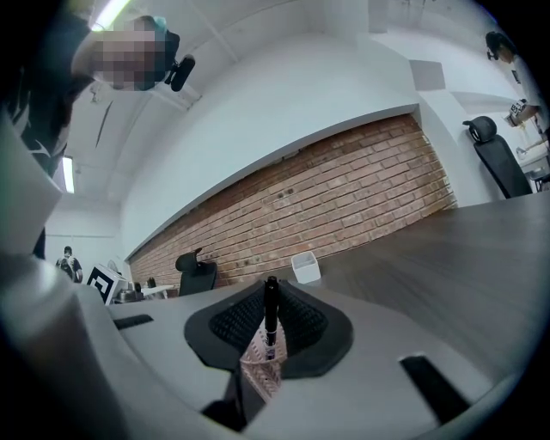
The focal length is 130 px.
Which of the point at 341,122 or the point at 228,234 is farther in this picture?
the point at 228,234

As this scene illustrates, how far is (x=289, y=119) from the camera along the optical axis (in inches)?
27.64

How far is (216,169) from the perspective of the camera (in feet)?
2.909

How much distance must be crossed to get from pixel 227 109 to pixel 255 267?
1343 mm

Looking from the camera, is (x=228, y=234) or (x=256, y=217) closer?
(x=256, y=217)

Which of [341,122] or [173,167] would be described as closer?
[341,122]

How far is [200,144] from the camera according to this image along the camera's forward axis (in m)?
0.993

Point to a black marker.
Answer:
(271, 312)

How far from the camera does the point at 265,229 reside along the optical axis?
85.7cm

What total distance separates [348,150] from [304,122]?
319 millimetres

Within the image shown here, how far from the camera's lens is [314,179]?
76.2 cm

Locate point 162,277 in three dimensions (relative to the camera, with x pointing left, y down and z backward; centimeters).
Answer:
(156.6, 82.5, -137.6)

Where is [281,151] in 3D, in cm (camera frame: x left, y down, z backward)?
(-3.6, -40.5, -74.1)

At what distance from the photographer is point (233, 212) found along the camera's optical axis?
96.4 centimetres

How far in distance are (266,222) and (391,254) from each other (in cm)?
69.0

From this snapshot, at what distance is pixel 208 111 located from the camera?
3.356ft

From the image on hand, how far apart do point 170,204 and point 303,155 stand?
4.315 feet

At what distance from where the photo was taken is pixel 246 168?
802mm
